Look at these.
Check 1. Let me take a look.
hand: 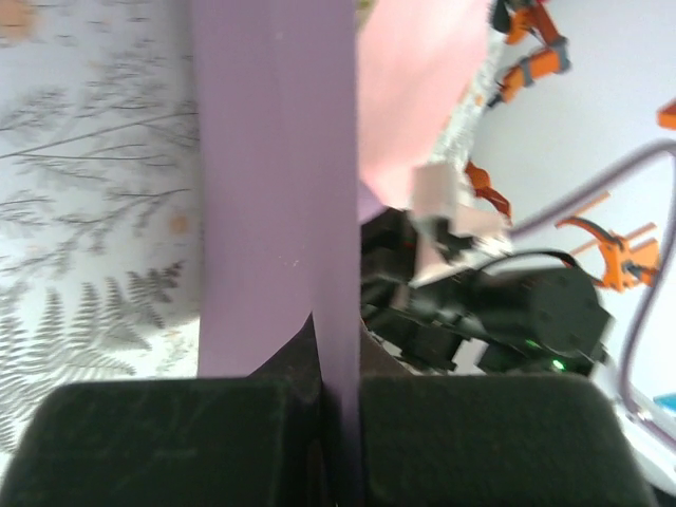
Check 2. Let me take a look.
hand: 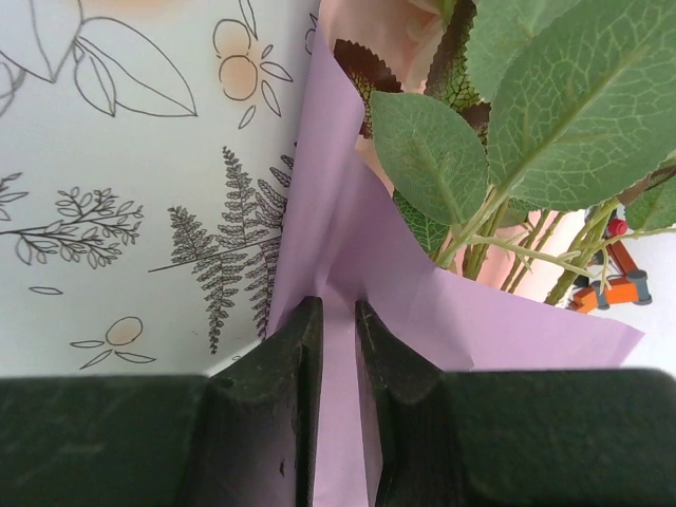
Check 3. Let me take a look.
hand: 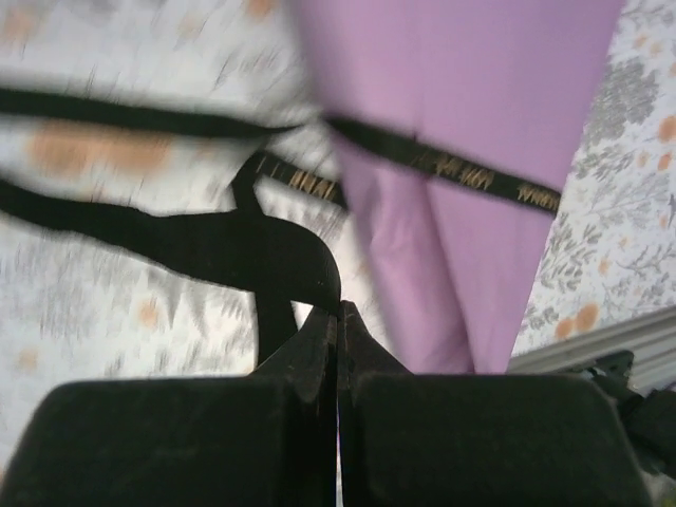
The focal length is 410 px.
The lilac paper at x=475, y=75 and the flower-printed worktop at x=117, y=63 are 24.0 cm apart.
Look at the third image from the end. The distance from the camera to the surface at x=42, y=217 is 19.5 cm.
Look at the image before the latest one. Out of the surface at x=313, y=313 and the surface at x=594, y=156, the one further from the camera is the surface at x=313, y=313.
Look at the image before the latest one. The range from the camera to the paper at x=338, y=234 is 13.7 cm.
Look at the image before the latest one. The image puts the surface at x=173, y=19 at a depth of 8.1 cm.
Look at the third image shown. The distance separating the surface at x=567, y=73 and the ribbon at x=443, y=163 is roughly 15.0 cm.
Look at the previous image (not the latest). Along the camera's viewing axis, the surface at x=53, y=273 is 8.3 cm out.
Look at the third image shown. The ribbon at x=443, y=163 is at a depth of 30.6 cm.
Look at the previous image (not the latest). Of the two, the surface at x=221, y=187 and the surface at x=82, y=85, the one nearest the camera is the surface at x=82, y=85.
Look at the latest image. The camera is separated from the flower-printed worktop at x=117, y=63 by 24.9 cm.
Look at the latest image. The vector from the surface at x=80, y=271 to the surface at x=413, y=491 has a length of 29.7 cm.
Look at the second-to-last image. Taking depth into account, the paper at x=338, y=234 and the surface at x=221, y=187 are 4.6 cm apart.
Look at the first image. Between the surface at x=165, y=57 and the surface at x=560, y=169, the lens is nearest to the surface at x=165, y=57.
